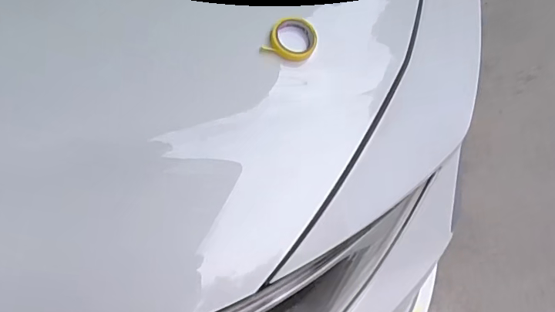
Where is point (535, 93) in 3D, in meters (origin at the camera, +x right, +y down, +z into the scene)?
(0.875, -0.213, 1.527)

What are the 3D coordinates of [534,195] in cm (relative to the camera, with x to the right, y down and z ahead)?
(69.1, 10.5, 121.1)

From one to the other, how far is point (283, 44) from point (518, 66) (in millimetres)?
1365

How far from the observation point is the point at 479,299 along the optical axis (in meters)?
1.090

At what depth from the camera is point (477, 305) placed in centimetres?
108.1

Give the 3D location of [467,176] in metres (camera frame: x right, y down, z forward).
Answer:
(0.556, 0.060, 1.316)

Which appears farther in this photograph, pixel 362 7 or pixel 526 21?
pixel 526 21

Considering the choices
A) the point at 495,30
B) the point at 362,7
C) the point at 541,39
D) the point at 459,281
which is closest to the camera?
the point at 362,7

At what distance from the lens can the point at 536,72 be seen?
1520mm

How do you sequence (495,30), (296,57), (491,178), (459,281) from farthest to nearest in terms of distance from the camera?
(495,30) > (491,178) > (459,281) > (296,57)

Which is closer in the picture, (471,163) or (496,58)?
(471,163)

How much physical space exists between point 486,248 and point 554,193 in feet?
0.802

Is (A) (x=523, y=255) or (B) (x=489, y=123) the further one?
(B) (x=489, y=123)

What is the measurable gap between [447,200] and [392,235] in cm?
9.7

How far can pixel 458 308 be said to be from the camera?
1068 mm

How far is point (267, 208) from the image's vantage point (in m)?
0.800

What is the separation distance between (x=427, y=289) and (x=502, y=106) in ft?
3.240

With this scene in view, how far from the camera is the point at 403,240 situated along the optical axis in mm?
562

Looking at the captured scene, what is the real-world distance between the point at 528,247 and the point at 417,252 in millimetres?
734

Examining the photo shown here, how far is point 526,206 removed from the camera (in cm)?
119.6

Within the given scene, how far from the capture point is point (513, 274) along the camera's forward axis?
1.119m

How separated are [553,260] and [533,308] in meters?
0.139

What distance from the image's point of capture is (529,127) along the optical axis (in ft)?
4.866
